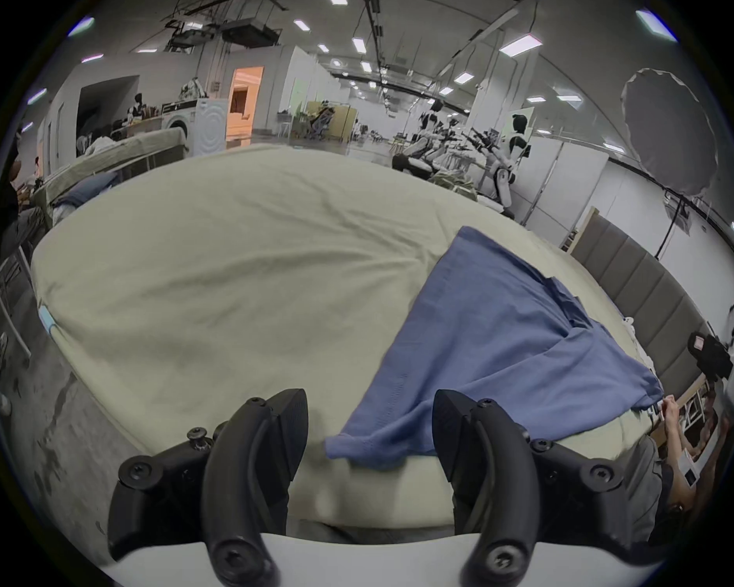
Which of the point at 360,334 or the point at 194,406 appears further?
the point at 360,334

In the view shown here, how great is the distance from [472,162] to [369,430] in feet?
13.857

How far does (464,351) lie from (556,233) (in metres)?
3.258

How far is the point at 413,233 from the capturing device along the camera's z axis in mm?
350

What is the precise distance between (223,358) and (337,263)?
0.478 feet

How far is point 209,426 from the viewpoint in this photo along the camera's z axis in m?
0.093

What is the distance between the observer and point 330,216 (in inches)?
12.74

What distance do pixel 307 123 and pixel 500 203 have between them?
6.178 metres

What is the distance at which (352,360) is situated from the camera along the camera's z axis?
155mm

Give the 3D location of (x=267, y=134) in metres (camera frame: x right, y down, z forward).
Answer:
(-3.100, -4.936, 5.249)

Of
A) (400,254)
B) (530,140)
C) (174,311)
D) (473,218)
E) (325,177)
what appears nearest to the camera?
(174,311)

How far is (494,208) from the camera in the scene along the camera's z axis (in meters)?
2.201

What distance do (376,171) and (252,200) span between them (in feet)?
1.980

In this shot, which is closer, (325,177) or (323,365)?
(323,365)

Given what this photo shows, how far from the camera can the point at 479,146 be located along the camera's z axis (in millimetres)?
2082

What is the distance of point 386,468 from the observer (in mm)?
104

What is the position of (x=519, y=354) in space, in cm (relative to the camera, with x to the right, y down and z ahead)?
(16.1, 6.4, 19.3)

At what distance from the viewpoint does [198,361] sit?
11.9 centimetres

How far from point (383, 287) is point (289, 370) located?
12.3 cm

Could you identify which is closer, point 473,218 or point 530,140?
point 473,218

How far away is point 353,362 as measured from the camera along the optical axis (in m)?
0.154

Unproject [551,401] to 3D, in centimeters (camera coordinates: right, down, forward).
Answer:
(18.3, 10.6, 15.1)

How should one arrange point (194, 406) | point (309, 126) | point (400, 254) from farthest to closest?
point (309, 126) → point (400, 254) → point (194, 406)
